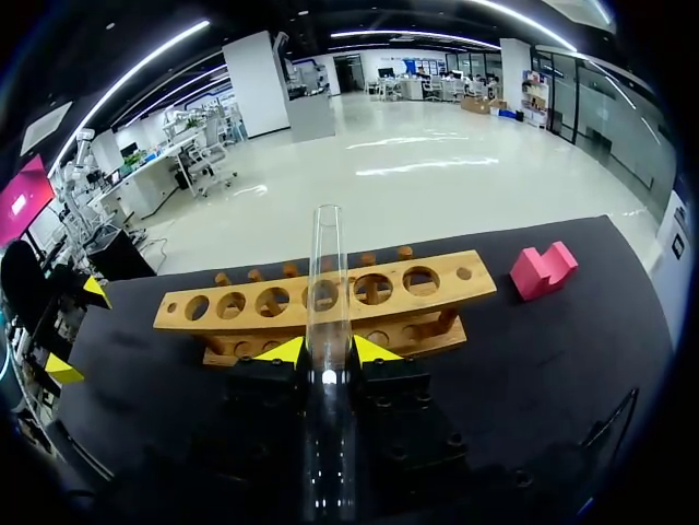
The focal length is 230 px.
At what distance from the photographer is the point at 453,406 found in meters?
0.13

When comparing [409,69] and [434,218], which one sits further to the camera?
[409,69]

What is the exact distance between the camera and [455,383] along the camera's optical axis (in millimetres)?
144

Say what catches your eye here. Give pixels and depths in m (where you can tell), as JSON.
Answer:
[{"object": "glass test tube", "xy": [324, 273]}, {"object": "wooden rack", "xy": [437, 335], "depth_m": 0.169}]

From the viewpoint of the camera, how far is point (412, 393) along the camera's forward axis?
6.7 centimetres

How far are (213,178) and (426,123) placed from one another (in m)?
3.52

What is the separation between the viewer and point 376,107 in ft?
14.57

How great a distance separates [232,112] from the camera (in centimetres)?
399.9

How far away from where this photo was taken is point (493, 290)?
0.11 meters

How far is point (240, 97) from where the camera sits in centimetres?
361.1

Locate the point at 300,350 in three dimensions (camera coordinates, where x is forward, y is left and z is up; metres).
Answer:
(0.093, 0.015, -0.041)

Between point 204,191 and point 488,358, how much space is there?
309.2 centimetres

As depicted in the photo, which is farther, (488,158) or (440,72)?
(440,72)

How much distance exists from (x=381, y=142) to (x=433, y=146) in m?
0.69

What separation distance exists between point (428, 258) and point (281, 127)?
4928 millimetres

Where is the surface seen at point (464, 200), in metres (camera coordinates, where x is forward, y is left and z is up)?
(1.676, -1.081, 0.450)

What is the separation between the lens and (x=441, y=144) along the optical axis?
2.59 meters
